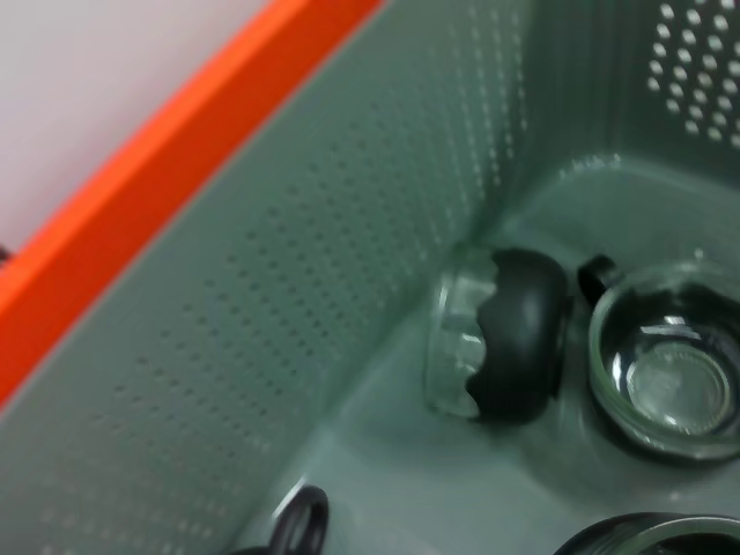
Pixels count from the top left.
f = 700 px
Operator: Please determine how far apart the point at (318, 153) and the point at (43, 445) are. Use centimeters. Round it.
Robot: 12 cm or so.
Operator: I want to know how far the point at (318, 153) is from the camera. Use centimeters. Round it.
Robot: That's 23 cm.
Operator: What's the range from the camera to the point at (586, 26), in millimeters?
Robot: I'd say 286 mm.
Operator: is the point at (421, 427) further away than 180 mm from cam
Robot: yes
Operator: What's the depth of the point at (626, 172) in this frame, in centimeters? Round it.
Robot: About 35 cm.
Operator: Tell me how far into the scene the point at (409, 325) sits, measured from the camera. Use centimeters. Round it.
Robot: Roughly 34 cm.
